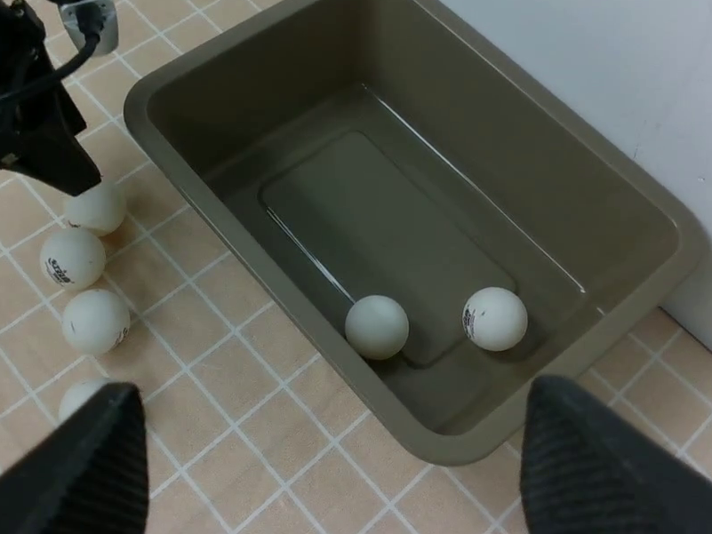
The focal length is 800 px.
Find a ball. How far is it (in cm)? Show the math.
Location: (378, 317)
Edge pixels: (376, 295), (376, 359)
Size in the image = 359 - 295 = 64 px
Physical size ≈ 3.9 cm
Distance from the camera = focal length × physical size / size in the image = 800 × 3.9 / 64 = 48.8 cm
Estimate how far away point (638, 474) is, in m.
0.087
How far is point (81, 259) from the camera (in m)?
0.502
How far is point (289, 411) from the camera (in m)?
0.495
